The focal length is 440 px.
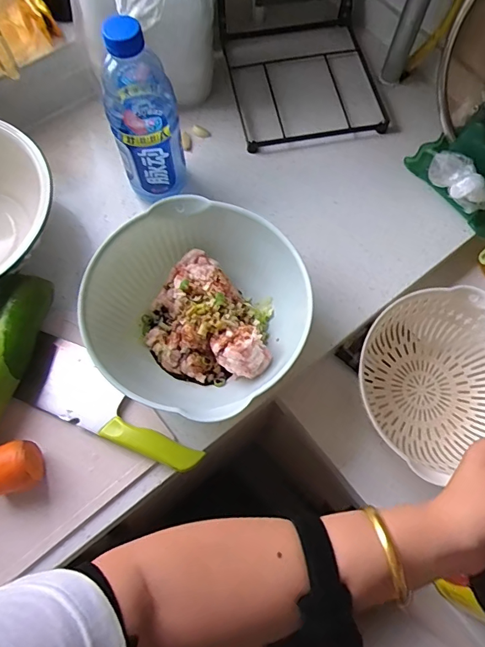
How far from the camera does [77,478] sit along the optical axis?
51.5 cm

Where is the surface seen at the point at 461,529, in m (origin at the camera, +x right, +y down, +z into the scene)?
(0.150, 0.141, 0.304)

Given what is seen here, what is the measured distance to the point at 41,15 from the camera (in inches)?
24.66

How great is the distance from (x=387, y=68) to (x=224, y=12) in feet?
0.936

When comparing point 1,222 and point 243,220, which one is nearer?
point 243,220

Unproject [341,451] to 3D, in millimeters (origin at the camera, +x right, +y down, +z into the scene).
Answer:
(142, 183, 636)

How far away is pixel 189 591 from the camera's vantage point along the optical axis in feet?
0.898

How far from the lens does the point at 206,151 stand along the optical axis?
0.701 m

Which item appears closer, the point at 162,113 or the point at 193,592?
the point at 193,592

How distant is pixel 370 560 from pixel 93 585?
6.89 inches

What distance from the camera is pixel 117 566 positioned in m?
0.284

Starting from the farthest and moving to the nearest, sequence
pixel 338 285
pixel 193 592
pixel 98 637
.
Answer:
1. pixel 338 285
2. pixel 193 592
3. pixel 98 637

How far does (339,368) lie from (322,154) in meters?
0.336

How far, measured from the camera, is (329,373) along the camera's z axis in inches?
24.69

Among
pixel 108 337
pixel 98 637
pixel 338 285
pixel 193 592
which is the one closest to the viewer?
pixel 98 637

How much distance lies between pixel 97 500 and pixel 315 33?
844mm

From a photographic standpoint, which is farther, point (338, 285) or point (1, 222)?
point (1, 222)

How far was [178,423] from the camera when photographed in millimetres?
540

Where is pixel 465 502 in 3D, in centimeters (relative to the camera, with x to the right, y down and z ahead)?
(15.8, 12.7, 31.5)

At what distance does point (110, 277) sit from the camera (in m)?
0.528

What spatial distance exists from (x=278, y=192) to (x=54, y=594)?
0.570 metres

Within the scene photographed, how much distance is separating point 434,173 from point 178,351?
1.449ft

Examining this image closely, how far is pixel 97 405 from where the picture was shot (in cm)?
54.0
